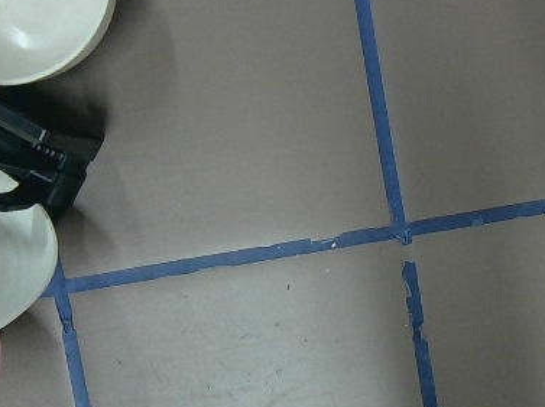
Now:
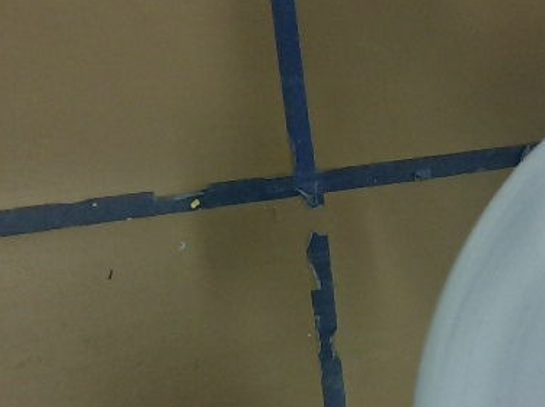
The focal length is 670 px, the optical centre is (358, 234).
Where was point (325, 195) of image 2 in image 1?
[412, 237]
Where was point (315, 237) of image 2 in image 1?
[407, 264]
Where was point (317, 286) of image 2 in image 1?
[409, 294]
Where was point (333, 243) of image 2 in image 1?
[418, 267]
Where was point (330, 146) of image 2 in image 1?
[414, 206]
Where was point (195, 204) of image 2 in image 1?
[334, 245]
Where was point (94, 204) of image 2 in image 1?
[278, 246]
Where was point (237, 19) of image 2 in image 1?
[355, 136]
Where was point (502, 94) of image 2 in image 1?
[531, 166]
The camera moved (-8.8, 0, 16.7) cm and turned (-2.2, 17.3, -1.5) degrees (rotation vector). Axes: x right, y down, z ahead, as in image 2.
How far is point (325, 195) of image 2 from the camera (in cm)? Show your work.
In image 1: (412, 237)
Lens distortion: small
Corrected for the turn = (412, 237) rotated by (2.2, -17.3, 1.5) degrees = (207, 210)
Parallax in x = 207 - 325 = -118 px
Pixels from centre = 207 - 358 = -151 px
Depth = (focal length * move right - pixels from centre * move ahead) / parallax = (670 * (-8.8) - (-151) * 16.7) / (-118) = (-5896 - (-2521.7)) / (-118) = -3374.3 / (-118) = 28.6 cm
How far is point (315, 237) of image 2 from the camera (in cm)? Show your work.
In image 1: (407, 264)
Lens distortion: small
Corrected for the turn = (407, 264) rotated by (2.2, -17.3, 1.5) degrees = (201, 237)
Parallax in x = 201 - 315 = -114 px
Pixels from centre = 201 - 358 = -157 px
Depth = (focal length * move right - pixels from centre * move ahead) / parallax = (670 * (-8.8) - (-157) * 16.7) / (-114) = (-5896 - (-2621.9)) / (-114) = -3274.1 / (-114) = 28.7 cm
